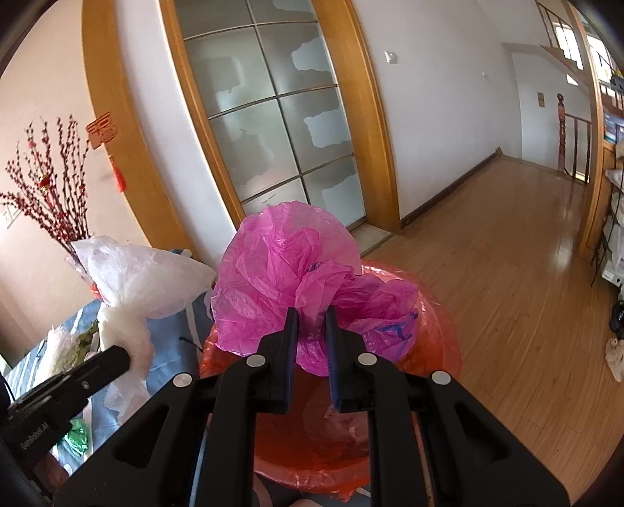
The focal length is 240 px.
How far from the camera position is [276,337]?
92 millimetres

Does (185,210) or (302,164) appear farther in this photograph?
(302,164)

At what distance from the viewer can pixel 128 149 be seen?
62.8 cm

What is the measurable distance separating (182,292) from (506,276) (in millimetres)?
1478

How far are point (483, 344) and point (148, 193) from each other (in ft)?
4.92

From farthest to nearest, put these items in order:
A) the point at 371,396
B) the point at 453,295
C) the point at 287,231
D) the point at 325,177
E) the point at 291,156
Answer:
the point at 325,177, the point at 291,156, the point at 453,295, the point at 287,231, the point at 371,396

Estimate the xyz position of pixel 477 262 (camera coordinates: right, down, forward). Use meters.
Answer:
(0.981, 0.051, 1.182)

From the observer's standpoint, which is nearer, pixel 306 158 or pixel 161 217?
pixel 161 217

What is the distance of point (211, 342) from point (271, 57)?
4.681 ft

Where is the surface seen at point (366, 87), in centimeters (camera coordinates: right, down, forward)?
(31.4, -95.5, 112.0)

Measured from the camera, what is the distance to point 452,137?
1.68 metres

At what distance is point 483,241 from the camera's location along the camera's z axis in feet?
4.27

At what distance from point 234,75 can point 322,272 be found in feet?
4.35

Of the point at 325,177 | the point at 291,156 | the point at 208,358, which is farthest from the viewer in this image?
the point at 325,177

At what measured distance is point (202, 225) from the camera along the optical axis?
0.93 metres

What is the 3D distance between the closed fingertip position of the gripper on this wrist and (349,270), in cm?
3.4

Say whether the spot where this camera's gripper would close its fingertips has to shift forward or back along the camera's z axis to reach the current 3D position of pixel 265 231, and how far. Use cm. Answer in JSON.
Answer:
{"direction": "forward", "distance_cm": 4.8}

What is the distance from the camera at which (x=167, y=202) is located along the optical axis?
0.79 metres

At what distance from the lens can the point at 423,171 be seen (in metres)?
1.59

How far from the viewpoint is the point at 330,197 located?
1.59m

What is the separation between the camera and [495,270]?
3.555ft

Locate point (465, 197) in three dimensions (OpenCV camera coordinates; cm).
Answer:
(138.3, -50.3, 179.6)

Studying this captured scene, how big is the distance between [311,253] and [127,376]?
0.493 ft

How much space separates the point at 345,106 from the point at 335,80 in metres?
0.20

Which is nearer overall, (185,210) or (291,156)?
(185,210)

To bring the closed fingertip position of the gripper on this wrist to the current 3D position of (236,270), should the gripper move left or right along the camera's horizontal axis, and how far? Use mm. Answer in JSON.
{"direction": "left", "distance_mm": 55}

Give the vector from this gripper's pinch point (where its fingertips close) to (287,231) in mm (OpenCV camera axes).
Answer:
(-18, -53, 41)
